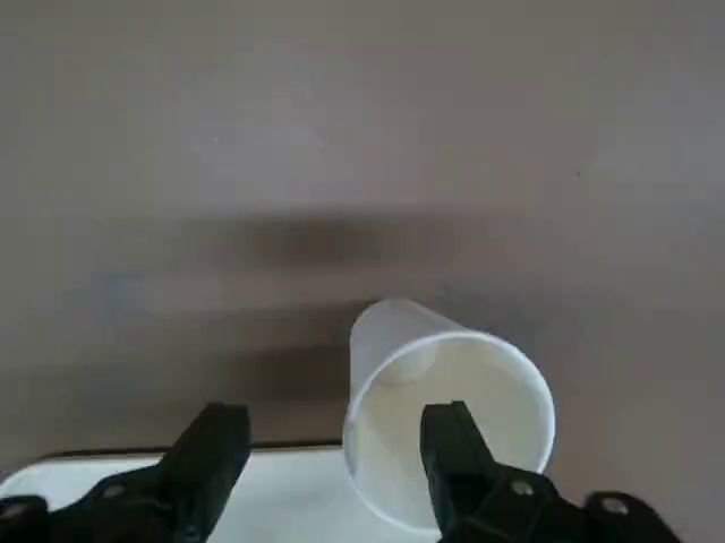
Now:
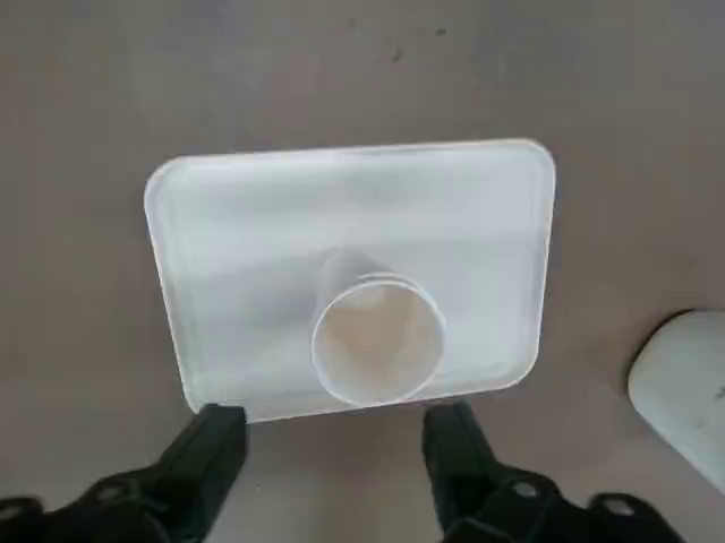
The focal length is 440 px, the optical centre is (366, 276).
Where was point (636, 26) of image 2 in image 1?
[617, 310]
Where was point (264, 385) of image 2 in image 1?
out of view
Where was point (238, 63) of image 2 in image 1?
[131, 350]
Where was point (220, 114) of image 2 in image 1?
[103, 405]
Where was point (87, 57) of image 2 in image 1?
out of view
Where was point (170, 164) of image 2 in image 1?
[30, 465]
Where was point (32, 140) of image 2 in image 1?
out of view
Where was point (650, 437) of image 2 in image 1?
out of view
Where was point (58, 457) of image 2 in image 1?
out of view
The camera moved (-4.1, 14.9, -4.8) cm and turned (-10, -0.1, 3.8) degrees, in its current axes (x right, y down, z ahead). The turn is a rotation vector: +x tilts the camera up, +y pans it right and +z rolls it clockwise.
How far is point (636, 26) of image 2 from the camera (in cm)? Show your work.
Match in image 1: (617, 310)
Lens distortion: small
Without the rotation = (617, 310) rotated by (10, 0.1, -3.8) degrees = (618, 216)
Shift in y = 216 − 26 = 190 px
Pixels from centre = 216 − 276 = -60 px
Depth = (focal length × move down − pixels from centre × move ahead) ÷ shift = (440 × 14.9 − (-60) × (-4.8)) ÷ 190 = (6556 − 288) ÷ 190 = 6268 ÷ 190 = 33.0 cm
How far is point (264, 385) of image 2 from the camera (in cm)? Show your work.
Match in image 1: out of view, so can't triangulate
Depth by eye ≈ 36.7 cm
